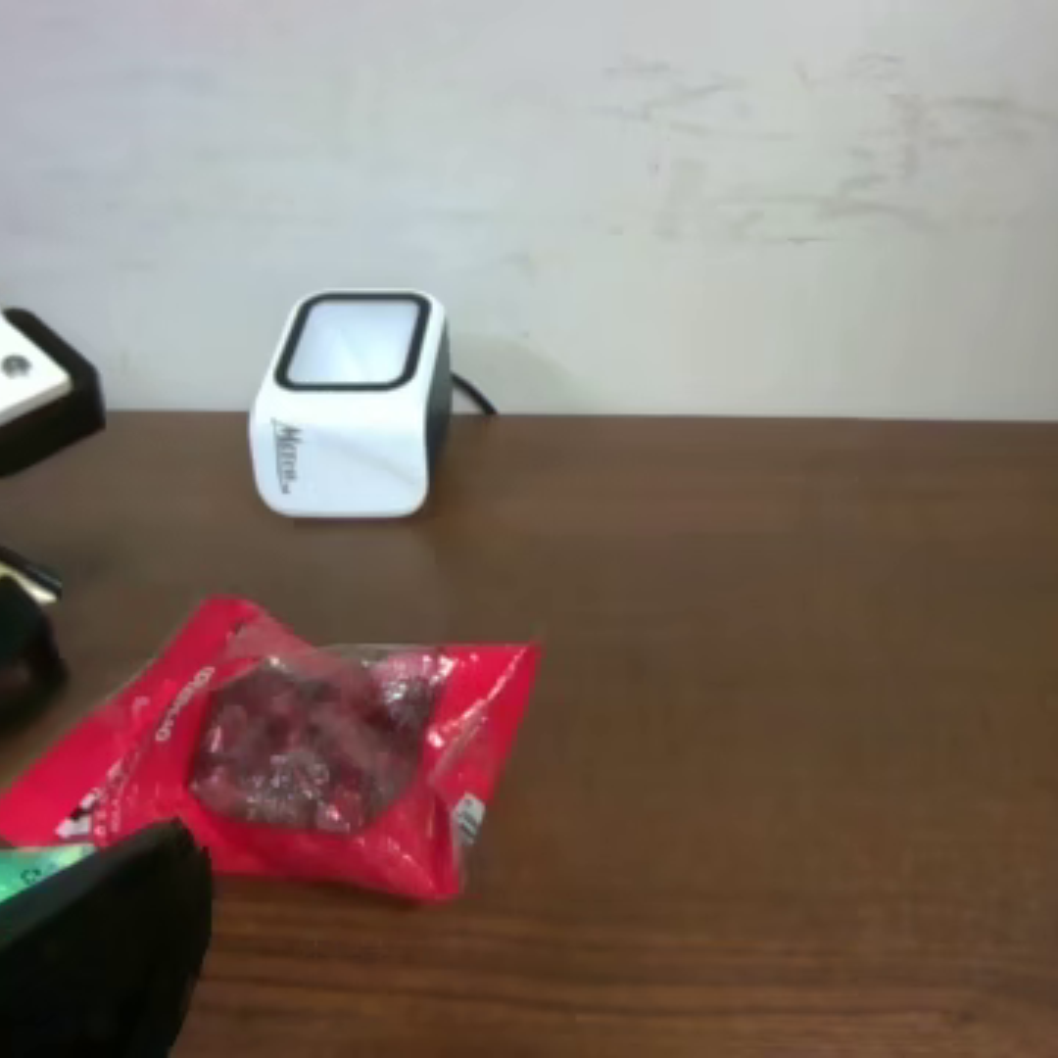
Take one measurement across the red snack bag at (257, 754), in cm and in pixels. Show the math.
Real span ≈ 8.4 cm
Opposite edges: (241, 871), (276, 623)
Span in the image = √((276 - 241)² + (871 - 623)²) = 250 px
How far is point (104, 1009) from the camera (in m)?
0.079
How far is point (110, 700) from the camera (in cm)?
35.3
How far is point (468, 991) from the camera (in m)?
0.266
